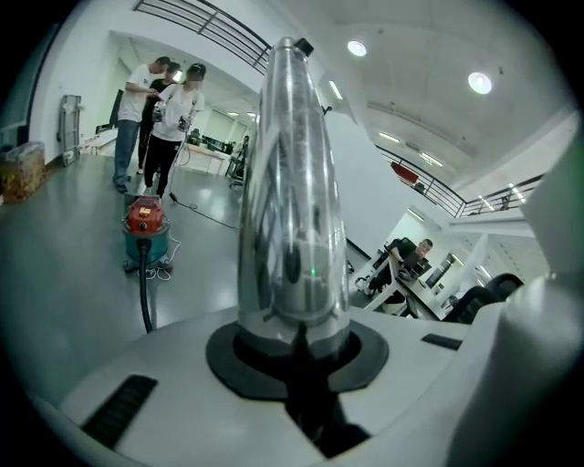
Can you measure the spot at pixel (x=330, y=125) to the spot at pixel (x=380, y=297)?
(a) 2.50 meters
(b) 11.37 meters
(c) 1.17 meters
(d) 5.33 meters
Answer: (d) 5.33 meters
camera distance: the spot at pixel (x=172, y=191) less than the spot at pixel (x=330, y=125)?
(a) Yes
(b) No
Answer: (a) Yes
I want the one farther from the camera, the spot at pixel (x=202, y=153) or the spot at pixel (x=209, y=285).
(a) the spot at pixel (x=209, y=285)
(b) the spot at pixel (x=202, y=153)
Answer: (b) the spot at pixel (x=202, y=153)
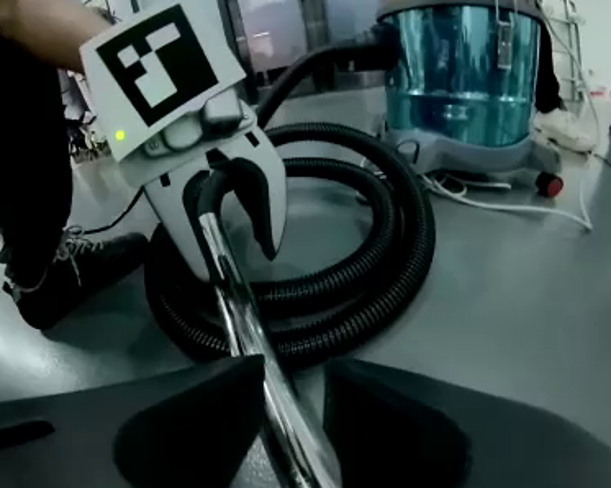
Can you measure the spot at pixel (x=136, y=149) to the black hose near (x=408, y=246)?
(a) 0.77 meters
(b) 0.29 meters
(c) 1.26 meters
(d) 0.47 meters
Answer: (b) 0.29 meters
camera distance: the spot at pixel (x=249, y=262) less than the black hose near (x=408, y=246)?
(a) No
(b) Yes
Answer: (a) No
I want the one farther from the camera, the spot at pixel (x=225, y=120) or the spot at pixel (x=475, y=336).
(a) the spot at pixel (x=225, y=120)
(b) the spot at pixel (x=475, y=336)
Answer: (b) the spot at pixel (x=475, y=336)
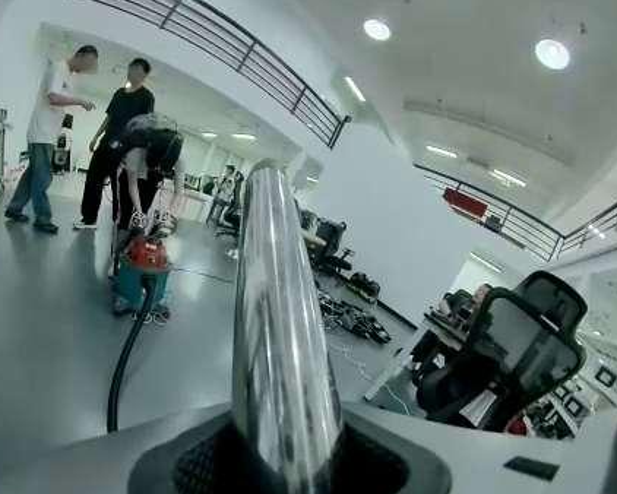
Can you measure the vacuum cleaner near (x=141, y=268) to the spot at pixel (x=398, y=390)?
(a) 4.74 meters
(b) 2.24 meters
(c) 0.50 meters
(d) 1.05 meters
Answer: (b) 2.24 meters
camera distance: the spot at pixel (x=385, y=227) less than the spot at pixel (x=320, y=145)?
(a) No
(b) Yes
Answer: (b) Yes
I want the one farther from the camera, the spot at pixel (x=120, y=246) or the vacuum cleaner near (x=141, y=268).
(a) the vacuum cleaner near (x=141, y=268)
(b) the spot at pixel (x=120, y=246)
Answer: (b) the spot at pixel (x=120, y=246)
